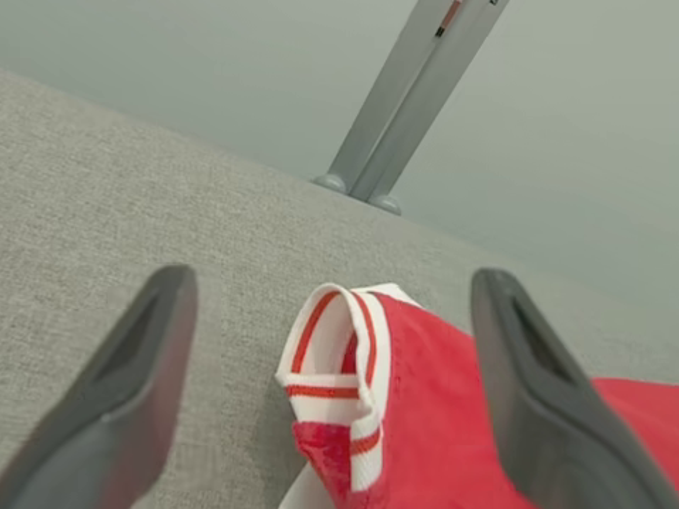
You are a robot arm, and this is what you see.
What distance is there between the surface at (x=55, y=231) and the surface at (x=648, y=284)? 76.4 centimeters
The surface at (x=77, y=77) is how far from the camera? 65.2 centimeters
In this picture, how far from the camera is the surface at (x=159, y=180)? 33.9 centimeters
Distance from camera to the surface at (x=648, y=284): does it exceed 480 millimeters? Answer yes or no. yes
